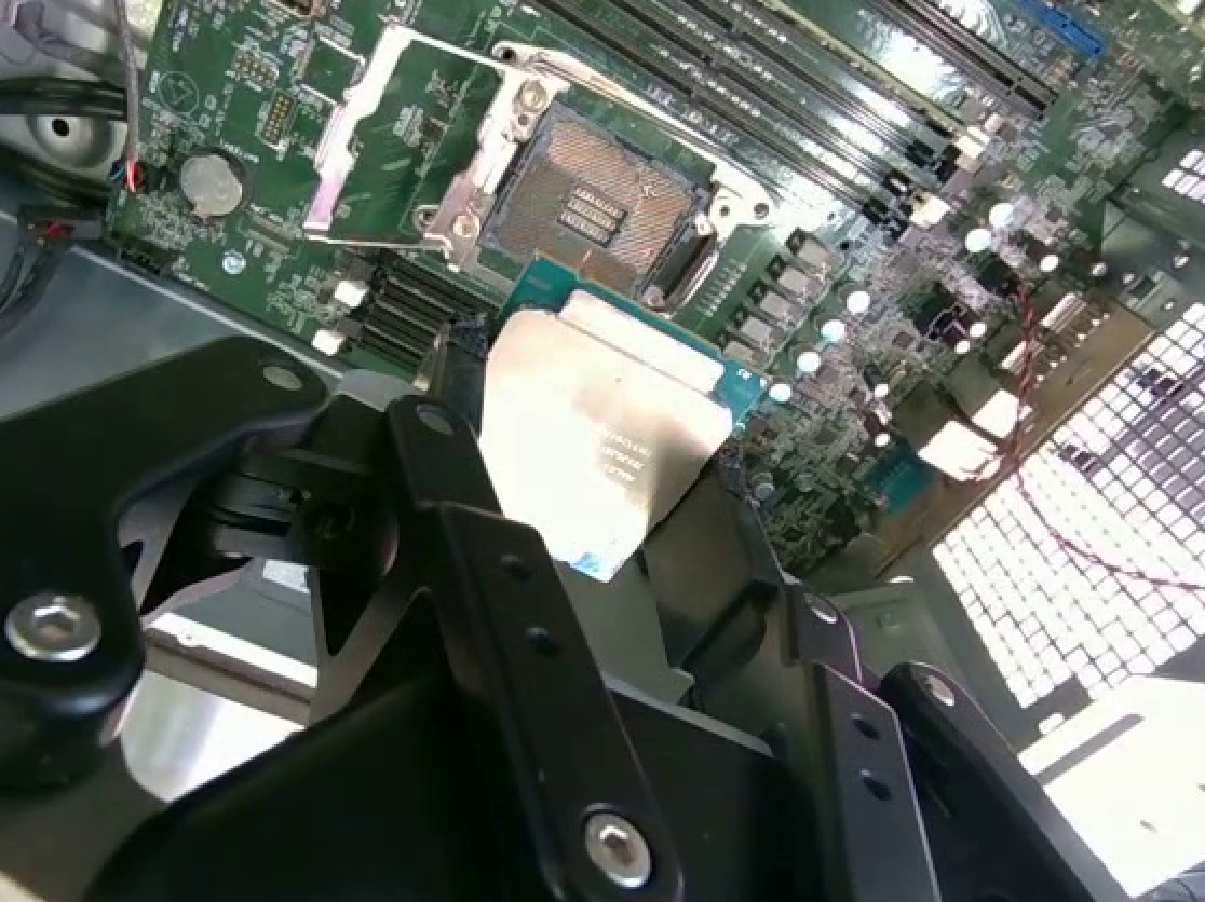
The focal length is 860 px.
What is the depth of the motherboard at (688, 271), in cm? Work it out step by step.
Actual size ≈ 31.9 cm
Opposite edges: (154, 271), (1108, 271)
Size in pixels = 1108 - 154 = 954 px
Depth = focal length * actual size / size in pixels = 860 * 31.9 / 954 = 28.8 cm
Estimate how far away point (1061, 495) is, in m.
0.270
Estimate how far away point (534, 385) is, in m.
0.141
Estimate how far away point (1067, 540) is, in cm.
25.9
